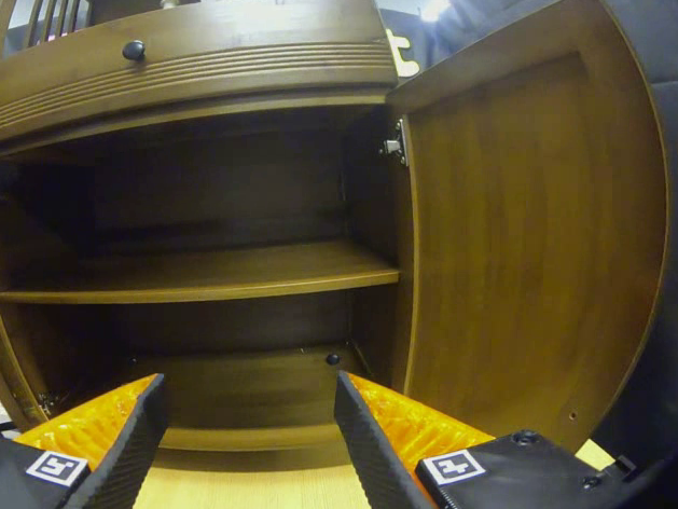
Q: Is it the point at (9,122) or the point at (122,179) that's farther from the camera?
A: the point at (122,179)
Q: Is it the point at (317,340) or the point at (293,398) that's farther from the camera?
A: the point at (317,340)
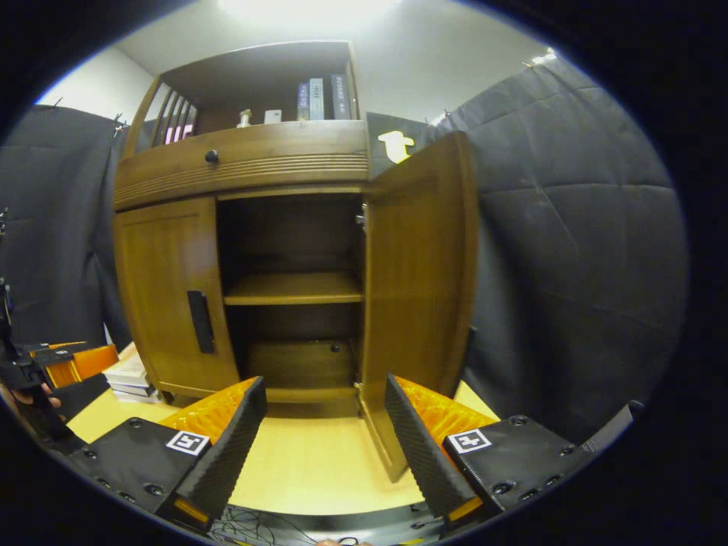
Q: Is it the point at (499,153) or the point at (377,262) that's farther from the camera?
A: the point at (499,153)
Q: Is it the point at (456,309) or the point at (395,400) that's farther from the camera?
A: the point at (456,309)
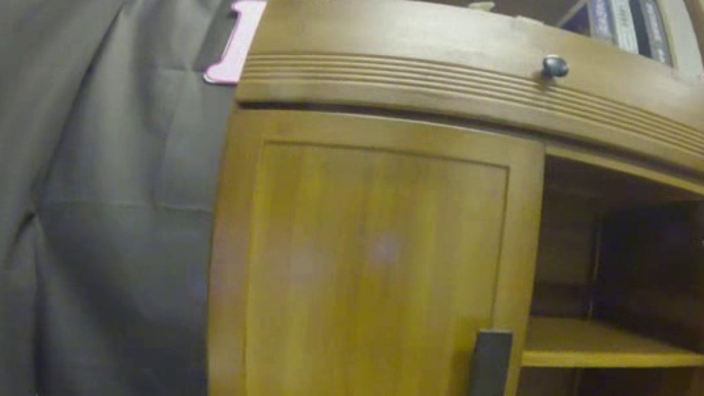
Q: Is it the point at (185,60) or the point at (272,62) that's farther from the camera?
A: the point at (185,60)
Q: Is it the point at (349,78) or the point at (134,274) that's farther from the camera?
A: the point at (134,274)
